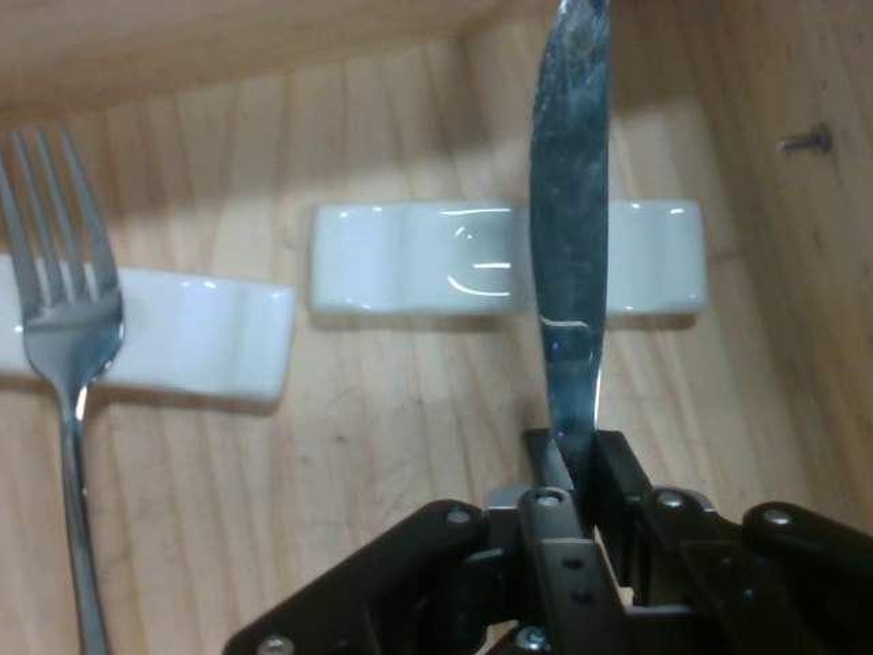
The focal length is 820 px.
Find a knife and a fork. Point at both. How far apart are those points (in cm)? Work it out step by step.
Knife: at (570, 232), depth ≈ 17.9 cm
Fork: at (62, 314), depth ≈ 23.4 cm
Gap across the image ≈ 13.6 cm
Depth gap = 23.4 − 17.9 = 5.5 cm
Straight-line distance = √(gap across the image² + depth gap²) = √(13.6² + 5.5²) = 14.7 cm
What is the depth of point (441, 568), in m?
0.124
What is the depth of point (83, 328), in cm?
23.5
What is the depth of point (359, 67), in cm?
26.4
